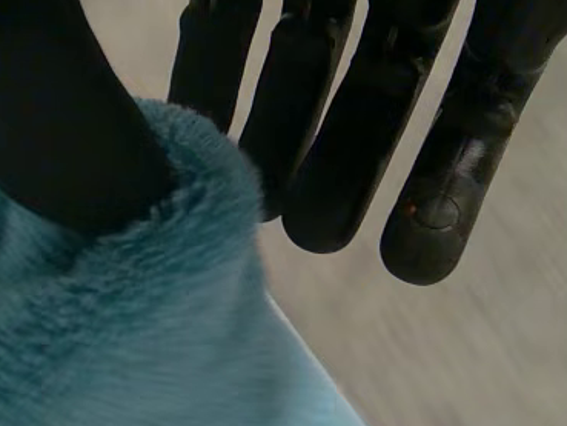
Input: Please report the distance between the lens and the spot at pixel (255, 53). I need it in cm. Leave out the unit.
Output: 75.4
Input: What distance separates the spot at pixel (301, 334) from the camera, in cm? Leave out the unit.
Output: 66.7
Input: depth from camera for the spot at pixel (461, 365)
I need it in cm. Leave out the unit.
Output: 59.5
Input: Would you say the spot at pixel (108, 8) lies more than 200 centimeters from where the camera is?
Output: no
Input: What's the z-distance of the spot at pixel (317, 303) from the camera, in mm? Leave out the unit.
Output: 665
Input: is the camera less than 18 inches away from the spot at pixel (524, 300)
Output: no
